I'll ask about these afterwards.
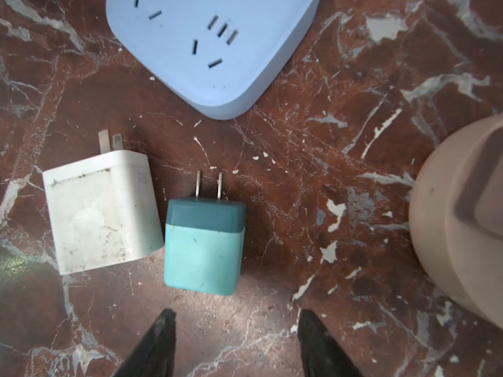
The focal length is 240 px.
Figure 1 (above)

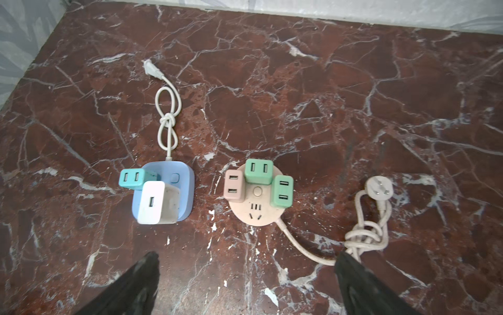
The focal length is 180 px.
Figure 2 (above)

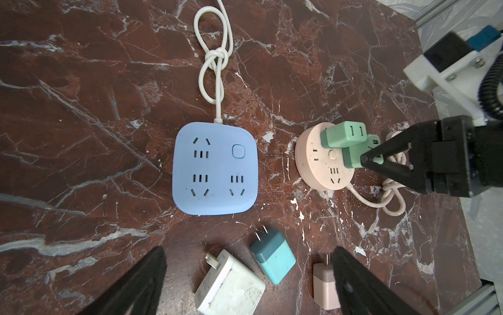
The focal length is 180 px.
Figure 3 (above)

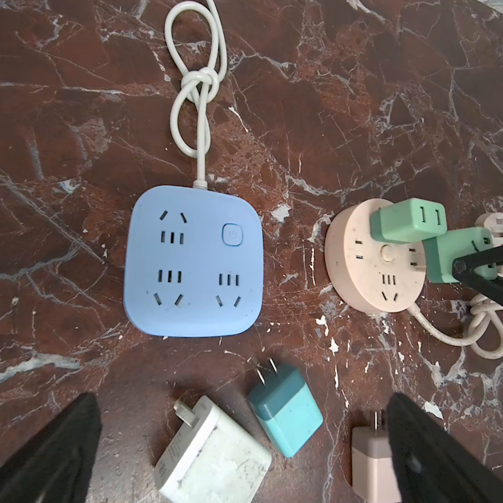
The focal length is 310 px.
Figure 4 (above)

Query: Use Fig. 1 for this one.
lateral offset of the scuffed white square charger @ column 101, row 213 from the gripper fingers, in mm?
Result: 69 mm to the left.
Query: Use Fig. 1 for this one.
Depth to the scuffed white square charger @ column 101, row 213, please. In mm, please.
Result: 129 mm.
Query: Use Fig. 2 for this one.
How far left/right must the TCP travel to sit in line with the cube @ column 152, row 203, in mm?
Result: 126 mm to the left.
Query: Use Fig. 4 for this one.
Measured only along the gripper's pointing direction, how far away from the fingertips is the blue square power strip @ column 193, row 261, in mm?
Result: 124 mm.
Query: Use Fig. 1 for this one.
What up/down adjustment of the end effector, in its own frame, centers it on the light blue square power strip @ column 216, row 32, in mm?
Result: 97 mm up.
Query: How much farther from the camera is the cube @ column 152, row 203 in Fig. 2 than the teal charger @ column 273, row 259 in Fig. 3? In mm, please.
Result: 33 mm.
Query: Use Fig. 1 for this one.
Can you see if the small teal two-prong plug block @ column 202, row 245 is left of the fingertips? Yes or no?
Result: Yes.
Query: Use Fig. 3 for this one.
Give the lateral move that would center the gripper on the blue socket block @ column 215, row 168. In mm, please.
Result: 38 mm to the left.
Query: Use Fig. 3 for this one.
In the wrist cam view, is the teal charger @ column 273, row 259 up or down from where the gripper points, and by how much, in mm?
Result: 110 mm down.
